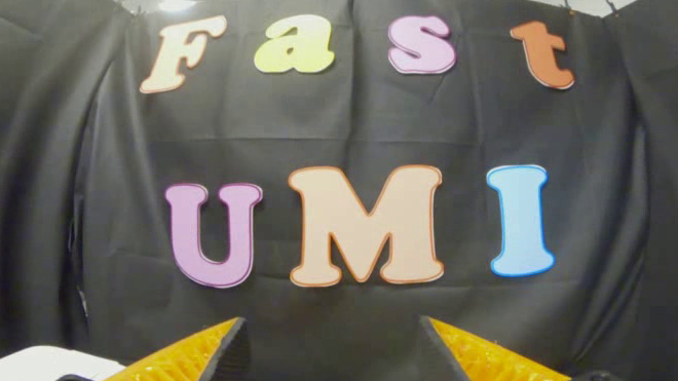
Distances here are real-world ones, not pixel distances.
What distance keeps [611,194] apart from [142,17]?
1.628m

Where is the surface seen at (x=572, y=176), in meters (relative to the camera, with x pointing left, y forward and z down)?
(-0.638, 0.740, -0.045)

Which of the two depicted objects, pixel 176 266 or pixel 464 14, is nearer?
pixel 176 266

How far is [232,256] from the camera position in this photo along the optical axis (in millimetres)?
774

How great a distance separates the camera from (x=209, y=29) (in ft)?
2.990

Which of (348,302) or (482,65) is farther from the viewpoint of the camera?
(482,65)

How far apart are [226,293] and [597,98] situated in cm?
129.7

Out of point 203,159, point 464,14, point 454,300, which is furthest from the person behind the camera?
point 464,14

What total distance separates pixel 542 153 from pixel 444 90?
0.341 meters

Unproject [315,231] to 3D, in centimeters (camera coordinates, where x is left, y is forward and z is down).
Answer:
(5.5, 78.0, 11.1)

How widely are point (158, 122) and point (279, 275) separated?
0.594 metres

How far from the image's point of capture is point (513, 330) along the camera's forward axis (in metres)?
0.659

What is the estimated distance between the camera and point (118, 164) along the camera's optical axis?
736mm

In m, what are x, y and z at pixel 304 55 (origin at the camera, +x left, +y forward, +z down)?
(0.100, 0.887, -0.444)

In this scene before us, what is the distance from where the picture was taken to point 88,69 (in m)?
0.693

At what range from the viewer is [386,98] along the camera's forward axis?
866 mm

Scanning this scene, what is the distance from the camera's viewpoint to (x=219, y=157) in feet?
2.688

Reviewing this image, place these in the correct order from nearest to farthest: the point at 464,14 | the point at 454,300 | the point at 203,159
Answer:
the point at 454,300, the point at 203,159, the point at 464,14

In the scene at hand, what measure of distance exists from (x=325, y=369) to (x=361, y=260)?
0.339 m

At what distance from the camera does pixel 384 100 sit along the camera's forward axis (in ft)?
2.835

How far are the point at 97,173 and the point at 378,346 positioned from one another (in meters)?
0.871

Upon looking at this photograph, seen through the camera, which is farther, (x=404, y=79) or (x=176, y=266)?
(x=404, y=79)

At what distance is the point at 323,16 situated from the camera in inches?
36.82
